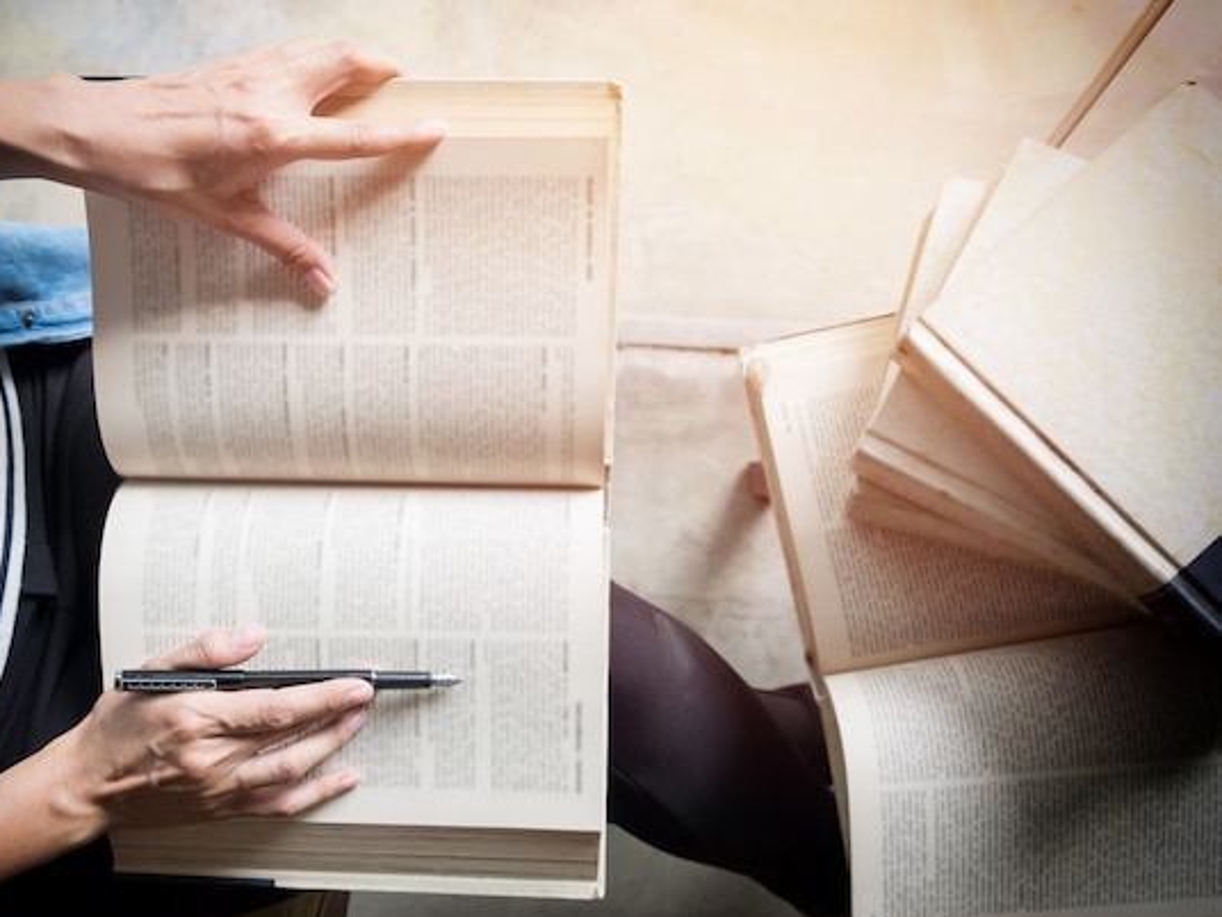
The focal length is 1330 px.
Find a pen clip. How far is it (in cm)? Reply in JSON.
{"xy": [163, 683], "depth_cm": 56.8}
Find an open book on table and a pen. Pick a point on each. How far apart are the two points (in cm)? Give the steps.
Open book on table: at (390, 484), depth ≈ 61.0 cm
Pen: at (272, 678), depth ≈ 58.0 cm
Offset in the image plane ≈ 9.7 cm
Depth offset = 61.0 - 58.0 = 3.0 cm
Total distance = √(offset in the image plane² + depth offset²) = √(9.7² + 3.0²) = 10.2 cm
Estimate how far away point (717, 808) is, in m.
0.65
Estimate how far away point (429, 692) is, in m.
0.59
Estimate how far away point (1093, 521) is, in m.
0.54
